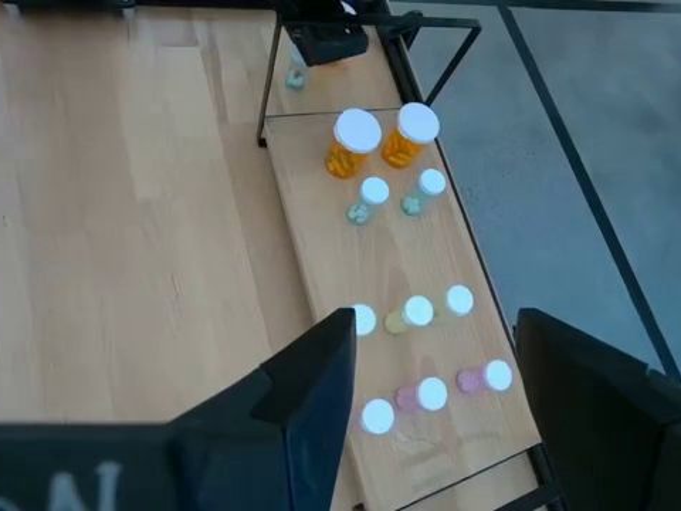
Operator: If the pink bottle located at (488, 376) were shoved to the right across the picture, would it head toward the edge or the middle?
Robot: the edge
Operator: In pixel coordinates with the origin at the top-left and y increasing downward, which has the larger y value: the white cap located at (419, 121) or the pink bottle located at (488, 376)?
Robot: the pink bottle
